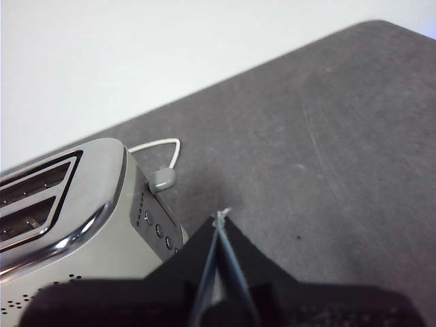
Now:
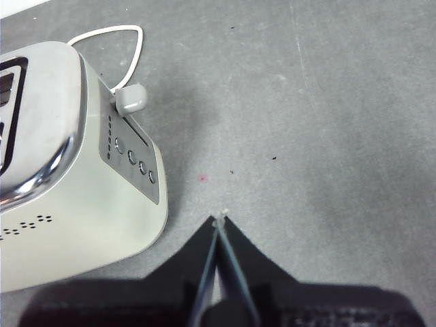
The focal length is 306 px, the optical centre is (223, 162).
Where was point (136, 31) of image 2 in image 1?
[175, 143]
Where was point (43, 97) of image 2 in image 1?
[90, 174]
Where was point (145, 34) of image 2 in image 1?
[182, 144]
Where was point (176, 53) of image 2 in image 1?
[207, 155]
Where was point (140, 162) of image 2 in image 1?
[167, 237]
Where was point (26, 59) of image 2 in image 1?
[81, 151]
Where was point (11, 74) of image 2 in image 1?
[69, 162]
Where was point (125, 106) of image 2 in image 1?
[156, 185]
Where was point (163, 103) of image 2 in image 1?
[194, 196]
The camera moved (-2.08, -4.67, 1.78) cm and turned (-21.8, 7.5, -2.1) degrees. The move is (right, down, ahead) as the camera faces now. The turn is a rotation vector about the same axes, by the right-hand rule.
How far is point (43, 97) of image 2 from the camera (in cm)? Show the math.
In image 1: (90, 174)
Lens distortion: small
Corrected for the turn = (90, 174) rotated by (21.8, -7.5, 2.1) degrees = (30, 43)
Shift in y = 43 − 97 = -54 px
Pixels from centre = 43 − 162 = -119 px
Depth = (focal length × move down − pixels from centre × move ahead) / shift = (306 × (-4.67) − (-119) × 1.78) / (-54) = (-1429.02 − (-211.82)) / (-54) = -1217.2 / (-54) = 22.5 cm
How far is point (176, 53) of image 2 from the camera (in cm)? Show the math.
In image 1: (207, 155)
Lens distortion: small
Corrected for the turn = (207, 155) rotated by (21.8, -7.5, 2.1) degrees = (165, 29)
Shift in y = 29 − 53 = -24 px
Pixels from centre = 29 − 162 = -133 px
Depth = (focal length × move down − pixels from centre × move ahead) / shift = (306 × (-4.67) − (-133) × 1.78) / (-24) = (-1429.02 − (-236.74)) / (-24) = -1192.28 / (-24) = 49.7 cm
